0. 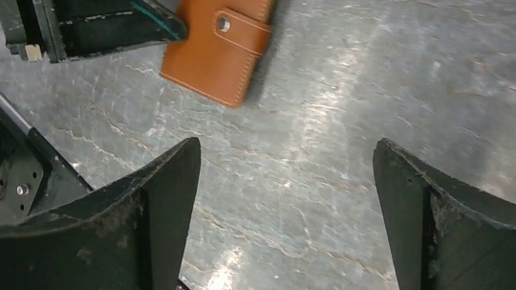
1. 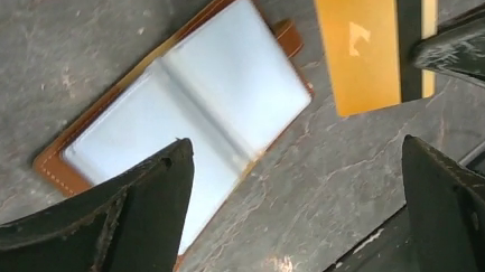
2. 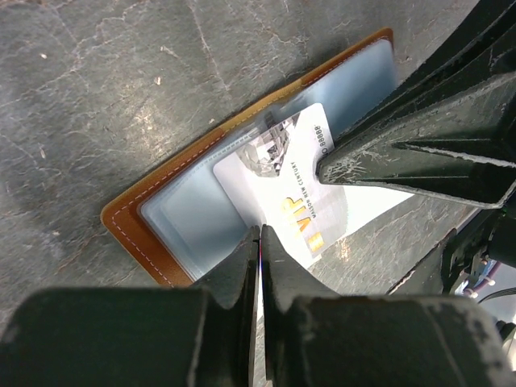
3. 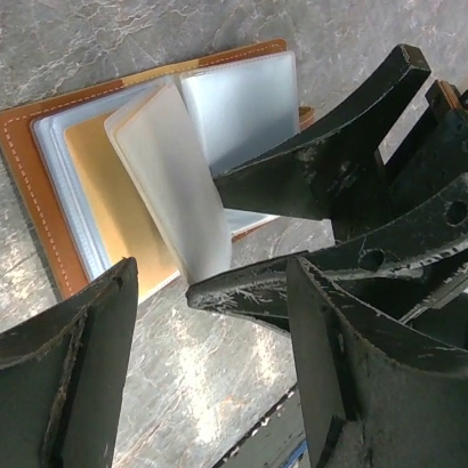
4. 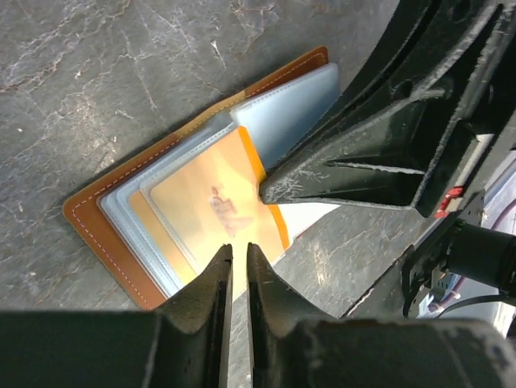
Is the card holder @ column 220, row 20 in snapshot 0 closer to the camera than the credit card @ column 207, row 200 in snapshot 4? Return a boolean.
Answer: False
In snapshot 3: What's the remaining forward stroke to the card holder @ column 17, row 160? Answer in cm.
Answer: 4.4
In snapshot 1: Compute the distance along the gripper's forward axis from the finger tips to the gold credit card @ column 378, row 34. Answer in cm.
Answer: 7.0
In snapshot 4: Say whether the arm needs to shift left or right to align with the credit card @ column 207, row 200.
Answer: left
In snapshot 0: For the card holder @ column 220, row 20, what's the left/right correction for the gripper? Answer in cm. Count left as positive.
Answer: 4.4
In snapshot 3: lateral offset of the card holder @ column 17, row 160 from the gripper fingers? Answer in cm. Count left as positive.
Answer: 7.4
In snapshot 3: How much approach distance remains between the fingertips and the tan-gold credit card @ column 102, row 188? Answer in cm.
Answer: 5.0
